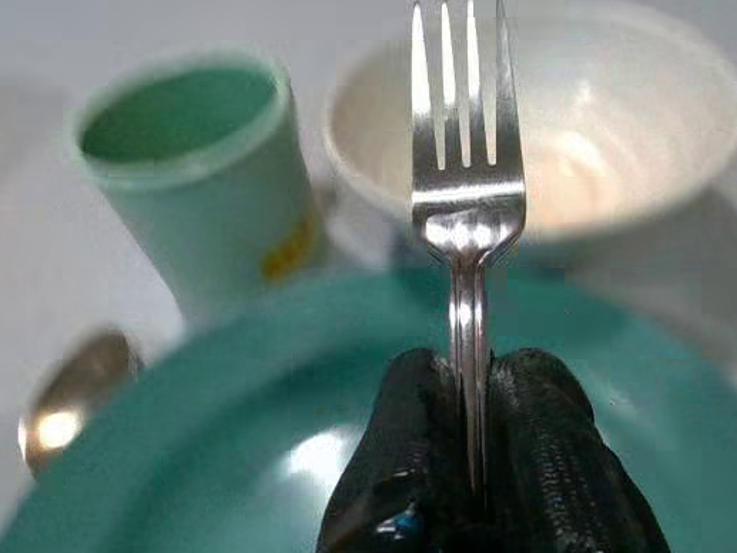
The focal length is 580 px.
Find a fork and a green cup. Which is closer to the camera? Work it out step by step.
Fork: at (466, 201), depth: about 12.1 cm
Green cup: at (150, 133), depth: about 24.1 cm
Comparison: 12.1 < 24.1
Closer to the camera: fork
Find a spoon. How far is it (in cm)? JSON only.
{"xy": [106, 361], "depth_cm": 23.9}
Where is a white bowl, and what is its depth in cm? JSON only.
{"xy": [632, 101], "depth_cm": 25.9}
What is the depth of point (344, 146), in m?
0.228
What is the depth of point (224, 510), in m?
0.190
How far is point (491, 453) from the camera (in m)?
0.083
